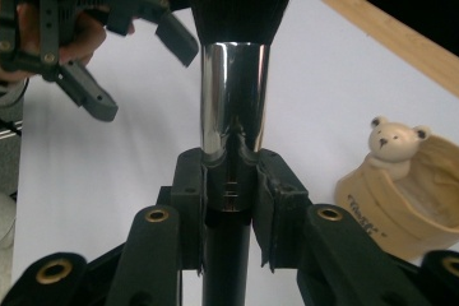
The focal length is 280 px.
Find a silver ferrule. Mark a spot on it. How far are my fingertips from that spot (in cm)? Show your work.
Where the fingertips would meet: at (225, 169), depth ≈ 11.2 cm
Silver ferrule: at (235, 60), depth ≈ 7.7 cm
Ahead = object depth - fingertip depth = 7.7 - 11.2 = -3.5 cm
Right of the fingertips ≈ 0.0 cm
Down from the fingertips ≈ -3.2 cm
Total distance = sqrt(ahead^2 + right^2 + down^2) = sqrt((-3.5)^2 + 0.0^2 + (-3.2)^2) = 4.7 cm
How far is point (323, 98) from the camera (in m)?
0.340
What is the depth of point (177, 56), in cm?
23.6
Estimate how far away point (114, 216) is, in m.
0.260
